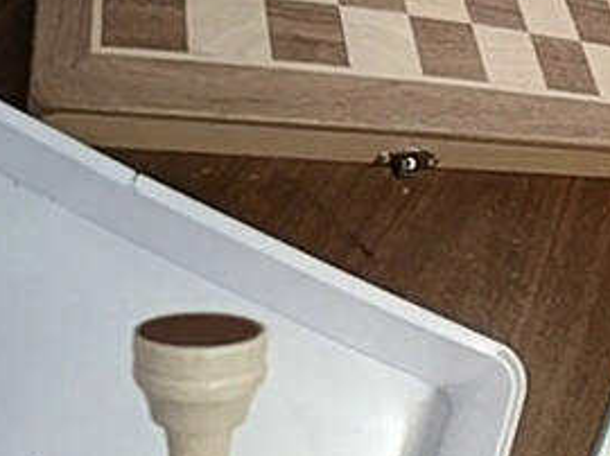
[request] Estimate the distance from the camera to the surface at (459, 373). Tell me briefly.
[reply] Its depth is about 244mm.
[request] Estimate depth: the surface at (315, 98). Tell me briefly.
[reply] Estimated at 266mm.
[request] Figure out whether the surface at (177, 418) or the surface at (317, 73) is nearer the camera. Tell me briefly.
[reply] the surface at (177, 418)
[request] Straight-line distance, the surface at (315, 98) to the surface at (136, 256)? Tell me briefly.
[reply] approx 84mm
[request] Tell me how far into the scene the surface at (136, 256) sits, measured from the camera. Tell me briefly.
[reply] Around 241mm.
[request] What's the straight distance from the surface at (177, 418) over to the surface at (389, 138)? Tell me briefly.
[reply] I get 206mm.
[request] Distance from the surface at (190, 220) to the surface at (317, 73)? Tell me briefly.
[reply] That's roughly 86mm.
